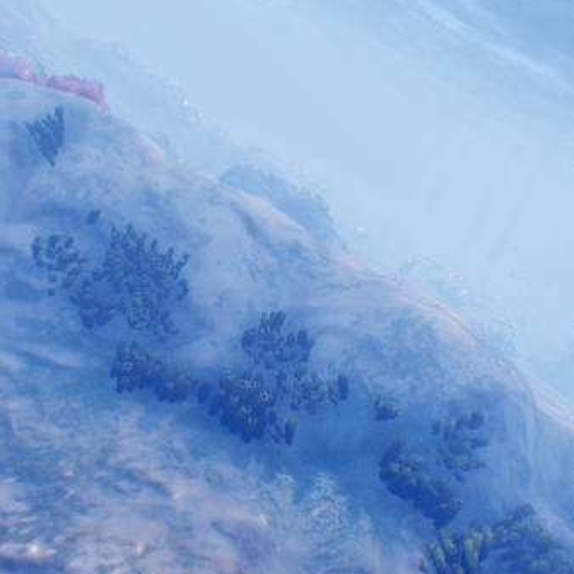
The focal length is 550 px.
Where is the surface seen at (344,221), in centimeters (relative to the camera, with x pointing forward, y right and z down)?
(3737, 397, -458)

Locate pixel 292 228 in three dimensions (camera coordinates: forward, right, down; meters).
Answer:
(12.36, 0.15, -1.36)

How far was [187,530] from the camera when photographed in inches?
245

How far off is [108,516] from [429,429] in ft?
18.2

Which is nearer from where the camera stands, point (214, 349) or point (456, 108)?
point (214, 349)

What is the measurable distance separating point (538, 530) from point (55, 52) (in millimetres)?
30694

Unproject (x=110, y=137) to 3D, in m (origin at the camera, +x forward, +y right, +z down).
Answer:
(11.31, -3.65, -3.11)

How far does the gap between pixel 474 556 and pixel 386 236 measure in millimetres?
35434

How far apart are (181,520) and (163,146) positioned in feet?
60.9

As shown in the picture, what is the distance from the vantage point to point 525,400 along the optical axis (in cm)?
1055

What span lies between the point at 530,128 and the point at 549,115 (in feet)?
29.7

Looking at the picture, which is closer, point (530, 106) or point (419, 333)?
point (419, 333)

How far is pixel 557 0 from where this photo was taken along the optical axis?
18.4 m

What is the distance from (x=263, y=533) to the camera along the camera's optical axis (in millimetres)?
6625

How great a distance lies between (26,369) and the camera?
8.42 meters

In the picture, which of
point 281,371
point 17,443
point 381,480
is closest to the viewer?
point 17,443

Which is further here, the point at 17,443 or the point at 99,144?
the point at 99,144

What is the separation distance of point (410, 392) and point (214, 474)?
13.0ft

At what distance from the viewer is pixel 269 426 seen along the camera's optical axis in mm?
8639

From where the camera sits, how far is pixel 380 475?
8556 mm

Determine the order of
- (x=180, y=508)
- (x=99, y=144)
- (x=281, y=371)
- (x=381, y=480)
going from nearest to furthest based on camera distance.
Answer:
(x=180, y=508) < (x=381, y=480) < (x=281, y=371) < (x=99, y=144)

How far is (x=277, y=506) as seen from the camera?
7252mm

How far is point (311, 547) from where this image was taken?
6769 mm
